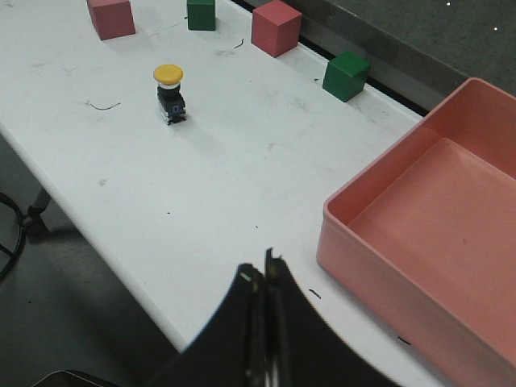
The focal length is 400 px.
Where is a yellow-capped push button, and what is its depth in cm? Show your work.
Pixel: (167, 74)
Edge pixels: (153, 74), (182, 74)
Size in the image = 182 - 153 = 29 px
Physical size ≈ 3.7 cm
Depth = focal length · physical size / size in the image = 400 · 3.7 / 29 = 51.0 cm
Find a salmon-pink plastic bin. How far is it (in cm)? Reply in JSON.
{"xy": [418, 233], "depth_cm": 47.8}
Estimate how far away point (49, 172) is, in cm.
50.0
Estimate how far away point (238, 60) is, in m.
0.672
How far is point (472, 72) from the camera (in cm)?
53.1
